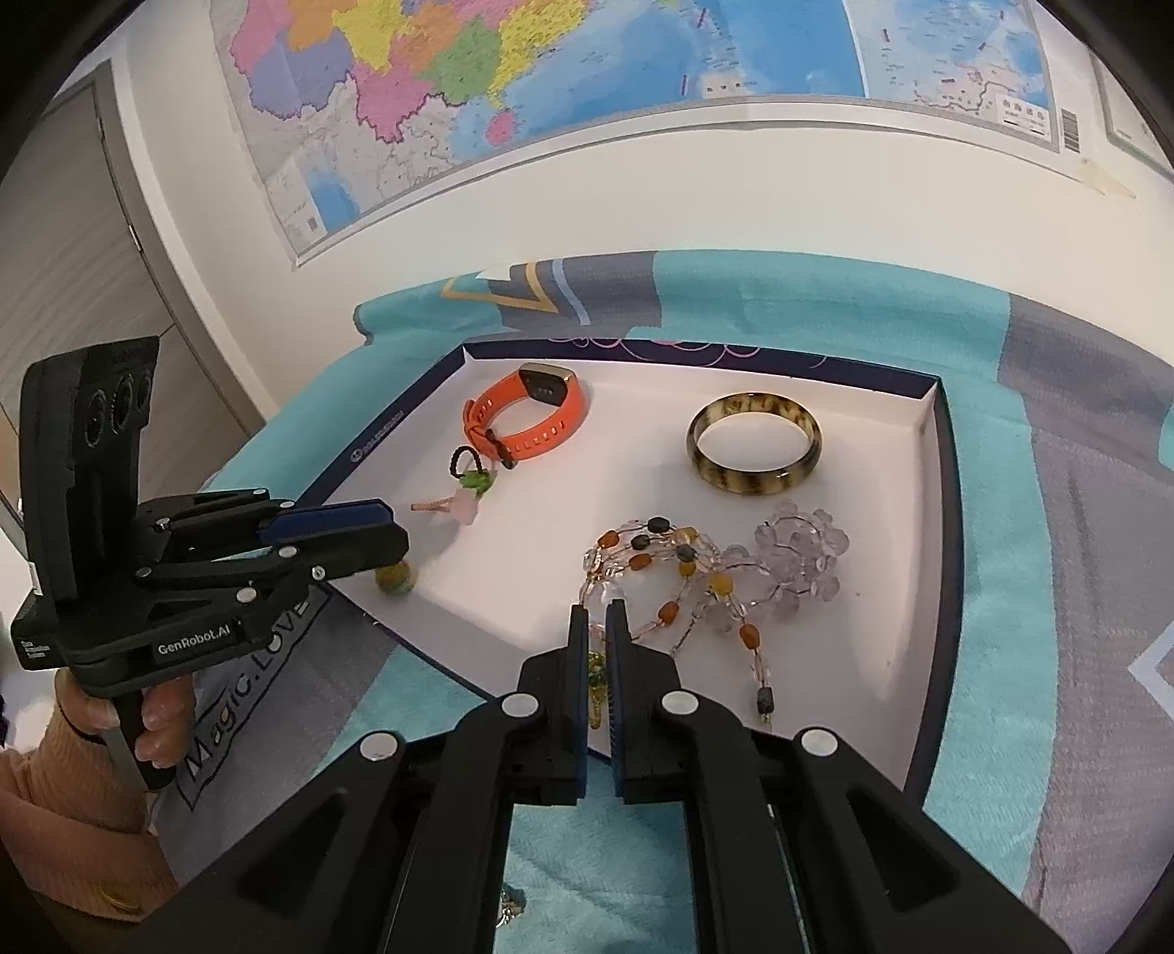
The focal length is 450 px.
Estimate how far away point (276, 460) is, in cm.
34.7
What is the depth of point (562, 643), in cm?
15.7
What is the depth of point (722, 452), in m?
0.198
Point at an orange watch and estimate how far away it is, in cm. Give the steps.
Location: (552, 385)
Opposite edges: (475, 447), (577, 380)
Apparent size = √((577 - 475)² + (447 - 380)²) = 122 px
Actual size ≈ 6.4 cm
Distance from the camera = focal length × actual size / apparent size = 450 × 6.4 / 122 = 23.6 cm
